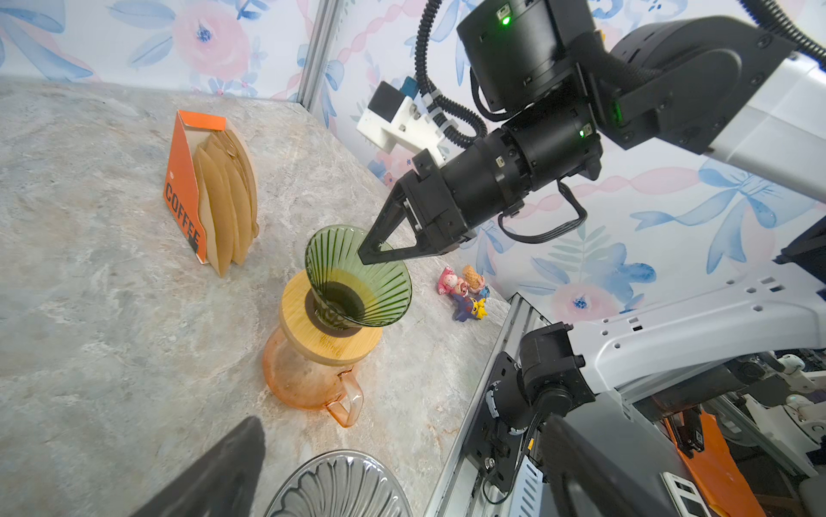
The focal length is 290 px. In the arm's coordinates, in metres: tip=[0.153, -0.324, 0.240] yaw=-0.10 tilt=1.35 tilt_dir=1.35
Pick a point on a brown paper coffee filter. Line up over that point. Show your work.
Brown paper coffee filter: at (204, 212)
Spot straight below the gripper: below the image
Gap right in the image ≈ -0.160 m
Gap up in the image ≈ 0.241 m
Image right, in the arm's axes = (cos(yaw), sin(yaw)) = (cos(-0.10), sin(-0.10)) = (0.995, -0.100)
Image up, in the arm's axes = (-sin(yaw), cos(yaw)) = (0.100, 0.995)
Move = gap right × image right + gap up × image up = -0.160 × (0.995, -0.100) + 0.241 × (0.100, 0.995) = (-0.135, 0.256) m
New position = tip + move = (0.153, -0.324) + (-0.135, 0.256) = (0.018, -0.068) m
Distance to move = √((-0.135)² + 0.256²) = 0.289 m
Lined up to begin with (within 0.02 m)? 0.289 ≥ 0.02, so no
